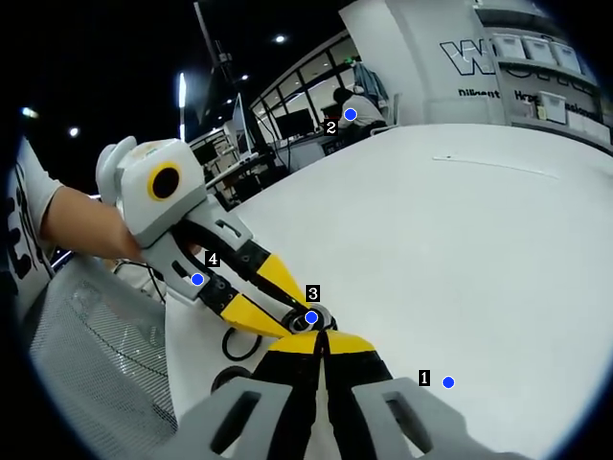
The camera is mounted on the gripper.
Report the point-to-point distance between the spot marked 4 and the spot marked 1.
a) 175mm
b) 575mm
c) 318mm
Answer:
a
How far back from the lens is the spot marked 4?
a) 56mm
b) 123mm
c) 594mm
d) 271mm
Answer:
b
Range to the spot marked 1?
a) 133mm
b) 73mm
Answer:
b
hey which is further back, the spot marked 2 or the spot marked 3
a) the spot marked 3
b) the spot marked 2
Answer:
b
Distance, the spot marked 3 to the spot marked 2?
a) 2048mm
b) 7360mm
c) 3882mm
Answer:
a
